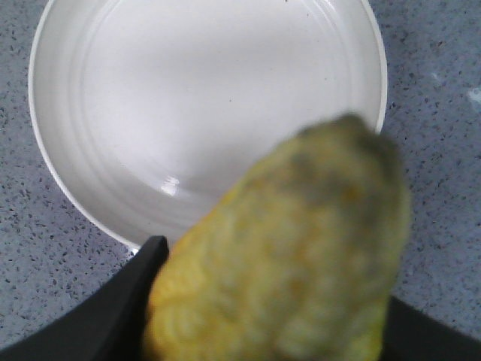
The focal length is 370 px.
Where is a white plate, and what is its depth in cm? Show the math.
Location: (159, 97)
Endpoints: (33, 123), (381, 123)
Size in pixels = 381 - 33 = 348 px
Real size: about 18.8 cm
Depth = focal length * real size / size in pixels = 370 * 18.8 / 348 = 20.0 cm
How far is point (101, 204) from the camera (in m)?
0.216
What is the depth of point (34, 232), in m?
0.229
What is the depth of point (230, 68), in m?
0.220
